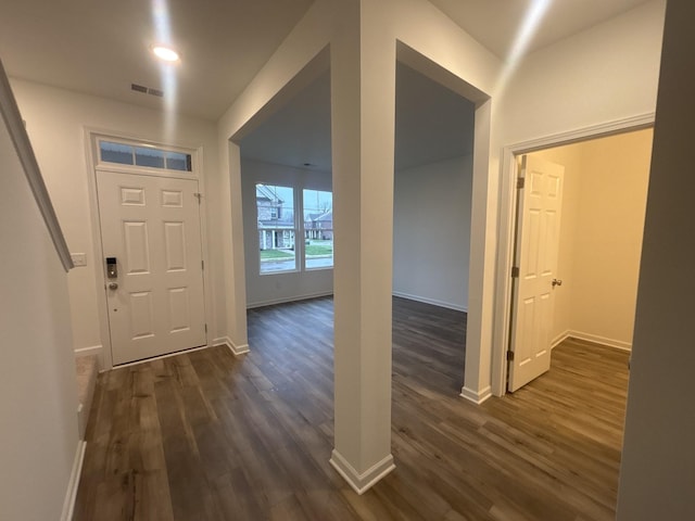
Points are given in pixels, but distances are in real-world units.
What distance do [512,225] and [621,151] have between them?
242 centimetres

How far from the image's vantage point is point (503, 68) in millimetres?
2250

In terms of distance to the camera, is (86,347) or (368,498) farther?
(86,347)

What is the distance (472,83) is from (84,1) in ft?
8.07

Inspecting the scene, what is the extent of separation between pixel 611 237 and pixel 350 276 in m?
3.79

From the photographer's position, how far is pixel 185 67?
2352 mm

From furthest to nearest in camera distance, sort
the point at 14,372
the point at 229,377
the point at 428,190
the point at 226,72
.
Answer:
1. the point at 428,190
2. the point at 229,377
3. the point at 226,72
4. the point at 14,372

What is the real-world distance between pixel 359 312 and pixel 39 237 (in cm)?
159

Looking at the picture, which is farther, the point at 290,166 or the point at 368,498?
the point at 290,166

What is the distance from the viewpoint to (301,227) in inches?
240

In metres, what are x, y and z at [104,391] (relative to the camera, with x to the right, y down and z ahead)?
(-2.19, 1.18, 2.61)

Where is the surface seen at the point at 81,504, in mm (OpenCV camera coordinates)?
(-1397, 1282, 1521)

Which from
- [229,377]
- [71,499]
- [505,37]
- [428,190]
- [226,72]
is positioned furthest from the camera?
[428,190]

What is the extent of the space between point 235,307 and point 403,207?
414cm

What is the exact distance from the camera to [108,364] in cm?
299

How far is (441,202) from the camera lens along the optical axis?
549 centimetres

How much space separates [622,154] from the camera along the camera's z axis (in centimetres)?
342

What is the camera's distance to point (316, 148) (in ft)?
14.7

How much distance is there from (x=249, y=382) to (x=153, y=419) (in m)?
0.78

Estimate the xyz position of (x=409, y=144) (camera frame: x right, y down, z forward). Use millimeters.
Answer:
(957, -1772, 4430)

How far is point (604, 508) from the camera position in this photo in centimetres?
149

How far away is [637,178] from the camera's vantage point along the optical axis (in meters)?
3.32

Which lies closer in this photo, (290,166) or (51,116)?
(51,116)
